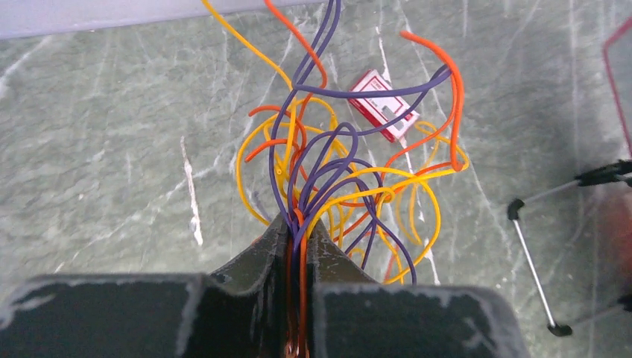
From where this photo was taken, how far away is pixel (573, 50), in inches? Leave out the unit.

15.3

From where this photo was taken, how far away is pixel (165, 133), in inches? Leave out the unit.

12.2

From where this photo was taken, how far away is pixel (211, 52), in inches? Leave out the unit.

12.7

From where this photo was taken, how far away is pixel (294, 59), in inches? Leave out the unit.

13.1

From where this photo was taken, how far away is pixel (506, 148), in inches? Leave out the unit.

14.3

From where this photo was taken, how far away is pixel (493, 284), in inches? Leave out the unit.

13.7

